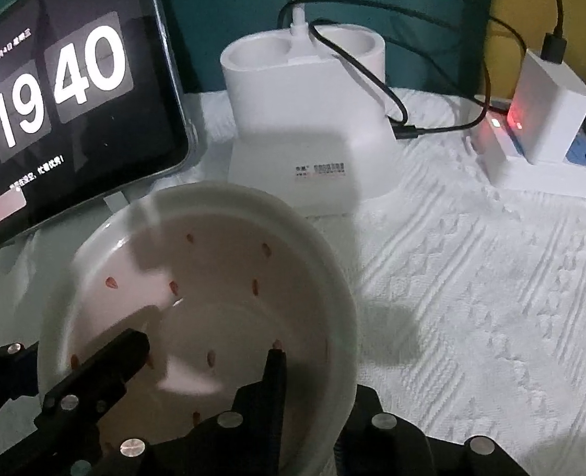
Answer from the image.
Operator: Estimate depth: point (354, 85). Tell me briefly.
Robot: Depth: 15.6 cm.
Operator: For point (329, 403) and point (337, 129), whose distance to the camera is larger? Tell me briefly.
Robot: That would be point (337, 129).
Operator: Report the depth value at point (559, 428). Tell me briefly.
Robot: I'd say 9.4 cm.
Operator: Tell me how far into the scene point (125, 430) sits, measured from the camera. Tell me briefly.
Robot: Roughly 10.4 cm from the viewpoint.
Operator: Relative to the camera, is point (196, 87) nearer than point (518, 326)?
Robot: no
